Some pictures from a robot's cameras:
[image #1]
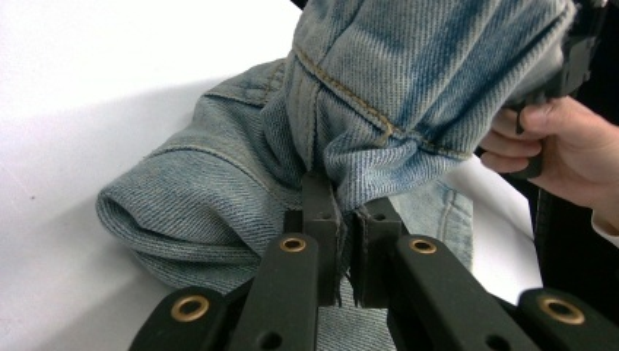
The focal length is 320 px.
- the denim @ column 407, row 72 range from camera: 8.2 centimeters
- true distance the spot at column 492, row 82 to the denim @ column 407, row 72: 2.4 centimeters
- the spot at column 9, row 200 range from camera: 10.2 centimeters
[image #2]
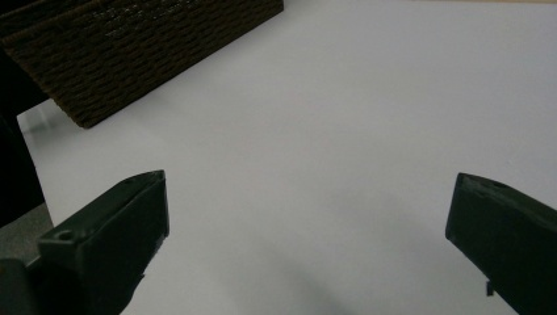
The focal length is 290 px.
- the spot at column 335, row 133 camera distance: 25.1 centimeters
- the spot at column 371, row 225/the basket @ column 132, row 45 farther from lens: the basket @ column 132, row 45
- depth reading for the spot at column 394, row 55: 31.2 centimeters
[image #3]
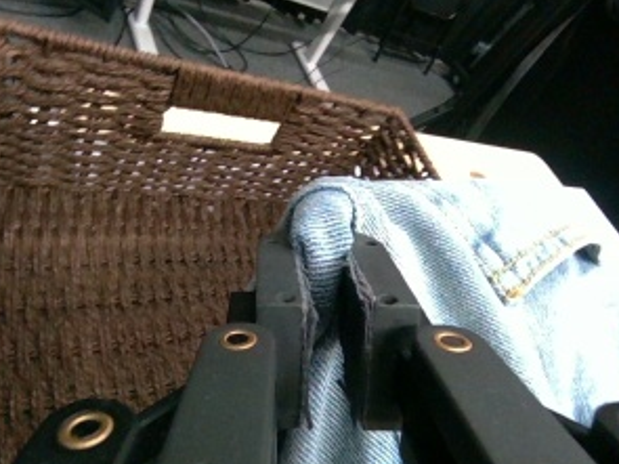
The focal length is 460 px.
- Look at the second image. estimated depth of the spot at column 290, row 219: 20.2 centimeters
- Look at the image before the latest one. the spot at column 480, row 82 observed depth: 24.7 centimeters
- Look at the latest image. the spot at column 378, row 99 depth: 220.0 centimeters
